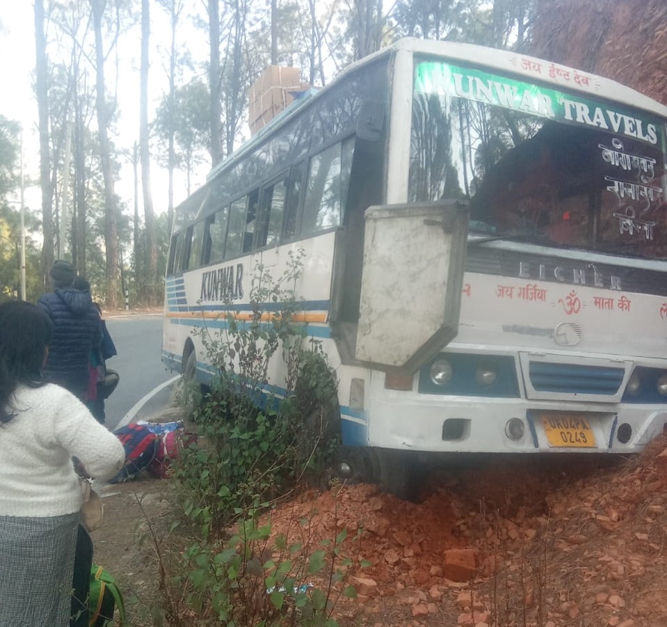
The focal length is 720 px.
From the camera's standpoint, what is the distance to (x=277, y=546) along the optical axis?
2.90 m

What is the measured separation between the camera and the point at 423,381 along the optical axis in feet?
13.5

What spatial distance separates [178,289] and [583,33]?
731 centimetres

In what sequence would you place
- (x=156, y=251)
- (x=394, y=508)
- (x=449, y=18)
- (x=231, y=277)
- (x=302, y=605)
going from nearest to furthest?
1. (x=302, y=605)
2. (x=394, y=508)
3. (x=231, y=277)
4. (x=449, y=18)
5. (x=156, y=251)

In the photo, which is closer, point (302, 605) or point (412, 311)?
point (302, 605)

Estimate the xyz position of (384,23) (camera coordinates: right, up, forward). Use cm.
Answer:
(155, 884, 2181)

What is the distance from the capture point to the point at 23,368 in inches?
107

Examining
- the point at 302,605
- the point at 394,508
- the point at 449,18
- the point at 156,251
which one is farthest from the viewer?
the point at 156,251

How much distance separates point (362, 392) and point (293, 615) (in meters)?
1.65

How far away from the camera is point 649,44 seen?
9.20 metres

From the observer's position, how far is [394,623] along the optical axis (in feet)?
11.4

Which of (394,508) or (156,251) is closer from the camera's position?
(394,508)

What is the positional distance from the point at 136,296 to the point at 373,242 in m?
29.3

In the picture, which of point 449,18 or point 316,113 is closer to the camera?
point 316,113

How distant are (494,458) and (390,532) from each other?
37.6 inches

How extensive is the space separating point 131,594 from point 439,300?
2287 mm

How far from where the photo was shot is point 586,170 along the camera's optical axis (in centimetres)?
496

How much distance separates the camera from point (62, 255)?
2595 centimetres

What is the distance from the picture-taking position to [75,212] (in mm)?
39656

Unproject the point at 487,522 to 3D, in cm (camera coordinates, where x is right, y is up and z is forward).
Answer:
(98, -133, 455)

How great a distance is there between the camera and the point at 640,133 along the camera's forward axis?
5156 mm

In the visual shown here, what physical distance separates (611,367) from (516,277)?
89cm

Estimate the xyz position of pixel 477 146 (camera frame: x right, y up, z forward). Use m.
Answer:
(0.91, 1.05, 4.52)
